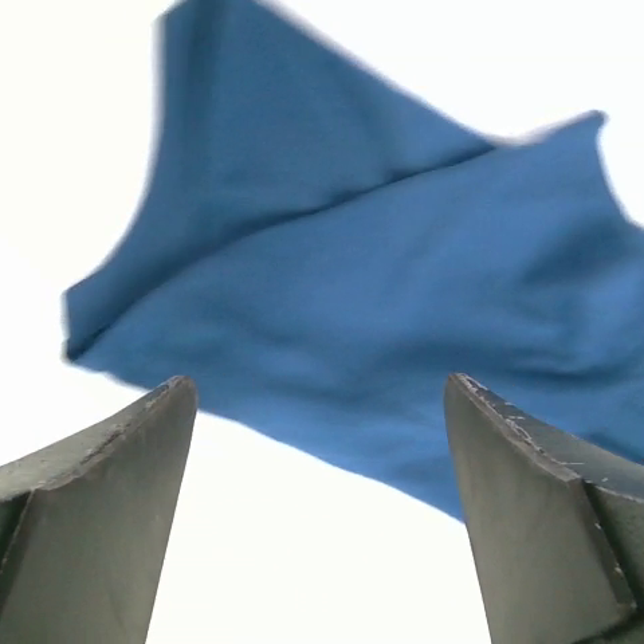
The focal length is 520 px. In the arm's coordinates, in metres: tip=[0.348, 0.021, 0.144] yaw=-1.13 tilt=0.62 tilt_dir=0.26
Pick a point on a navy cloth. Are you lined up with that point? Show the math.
Navy cloth: at (336, 248)
Spot straight below the gripper: (285, 290)
Error right in the image ≈ 0.027 m
Error up in the image ≈ 0.022 m
Image right, in the arm's axes = (cos(yaw), sin(yaw)) = (cos(-1.13), sin(-1.13)) = (0.427, -0.904)
Image up, in the arm's axes = (-sin(yaw), cos(yaw)) = (0.904, 0.427)
Move = error right × image right + error up × image up = 0.027 × (0.427, -0.904) + 0.022 × (0.904, 0.427) = (0.031, -0.015) m
Goal = tip + move = (0.348, 0.021) + (0.031, -0.015) = (0.379, 0.006) m
Distance to move = √(0.031² + (-0.015)²) = 0.034 m
Lined up (within 0.02 m)? 0.034 ≥ 0.02, so no
